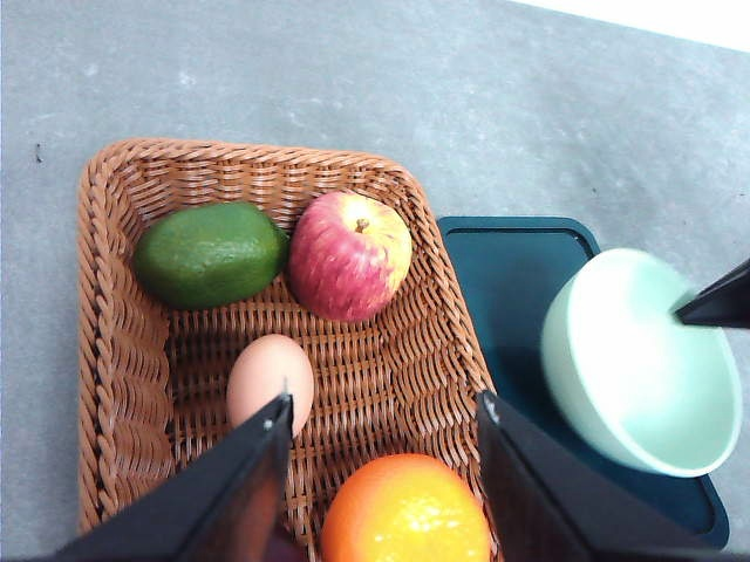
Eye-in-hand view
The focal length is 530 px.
<question>Give the position of the apple in the camera frame (x right, y down, z forward), in inches.</question>
<answer>(-0.9, -0.6, 11.3)</answer>
<question>Relative to the camera, what is the 3D location of the egg? Give three values in inches along the axes x right, y down, z forward.</question>
<answer>(-2.4, 1.8, 10.7)</answer>
